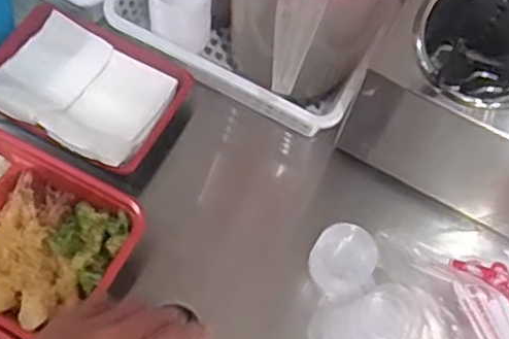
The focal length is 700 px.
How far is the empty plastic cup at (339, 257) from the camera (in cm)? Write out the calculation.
Opposite edges: (343, 222), (343, 299)
Real span ≈ 6.4 cm
Apparent span = 299 - 222 = 77 px
Depth = focal length · real span / apparent span = 700 · 6.4 / 77 = 58.2 cm
